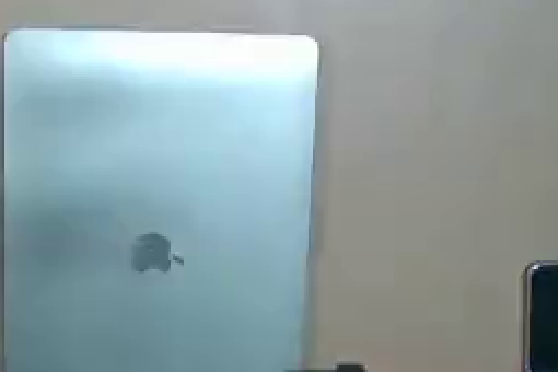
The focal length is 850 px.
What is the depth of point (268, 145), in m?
0.585
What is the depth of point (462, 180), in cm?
58.9
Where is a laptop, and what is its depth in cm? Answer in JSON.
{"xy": [156, 149], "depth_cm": 58.7}
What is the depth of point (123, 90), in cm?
58.2
